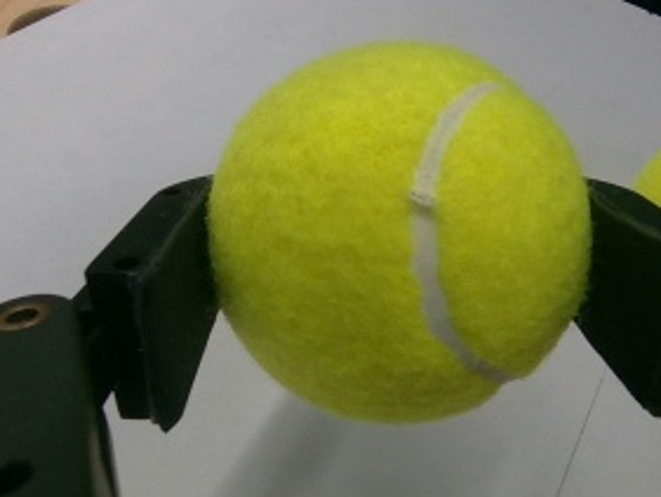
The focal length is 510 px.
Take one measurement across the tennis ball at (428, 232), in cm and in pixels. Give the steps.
Real size ≈ 6.6 cm
Edge pixels: (210, 232), (589, 232)
Size in the image = 589 − 210 = 379 px
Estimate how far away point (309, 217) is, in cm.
7.7
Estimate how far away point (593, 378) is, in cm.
18.3
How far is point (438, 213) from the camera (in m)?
0.074
